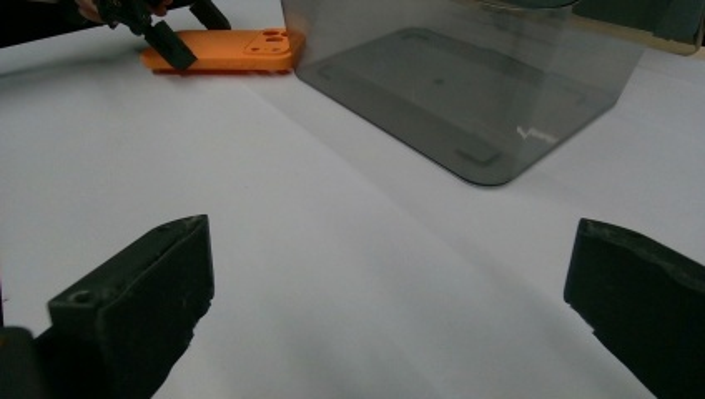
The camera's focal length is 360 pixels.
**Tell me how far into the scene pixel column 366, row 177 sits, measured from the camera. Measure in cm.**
It's about 22.7 cm away.

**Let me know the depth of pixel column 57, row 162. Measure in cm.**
Looks like 26.6 cm.

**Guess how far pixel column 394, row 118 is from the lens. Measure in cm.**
It's about 24.2 cm away.

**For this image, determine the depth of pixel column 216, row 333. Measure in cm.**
Close to 16.0 cm.

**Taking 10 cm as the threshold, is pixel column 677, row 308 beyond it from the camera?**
No

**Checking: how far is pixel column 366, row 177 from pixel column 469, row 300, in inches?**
Looks like 3.9 in.

